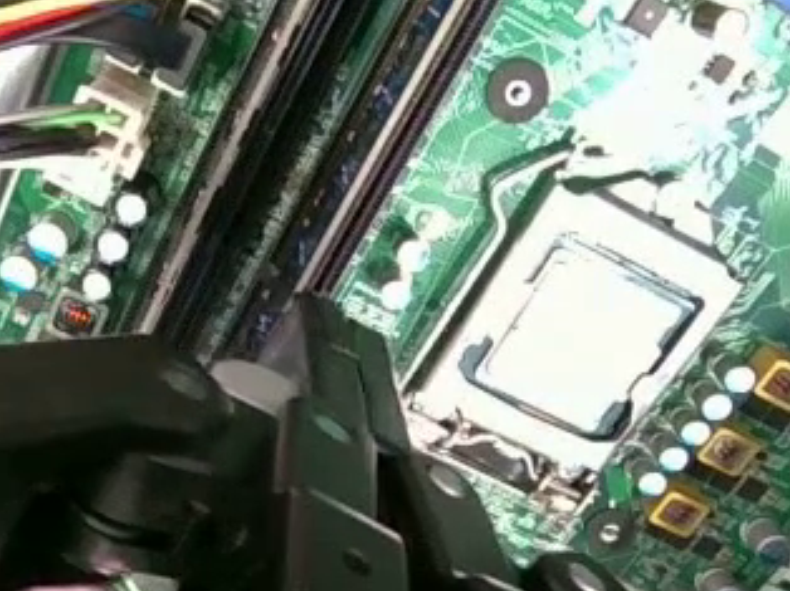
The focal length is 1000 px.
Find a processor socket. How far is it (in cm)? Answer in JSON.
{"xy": [584, 320], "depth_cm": 20.5}
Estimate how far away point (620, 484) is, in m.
0.228
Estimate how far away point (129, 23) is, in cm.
15.2
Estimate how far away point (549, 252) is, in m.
0.199
